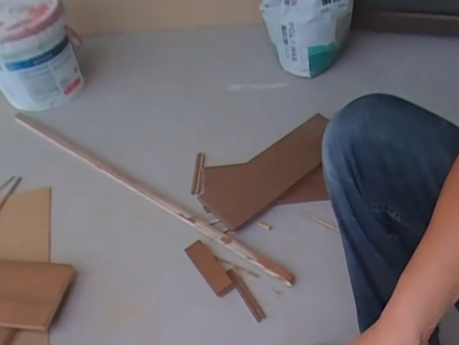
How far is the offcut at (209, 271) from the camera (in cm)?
89.6
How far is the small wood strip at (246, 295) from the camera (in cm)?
86.6
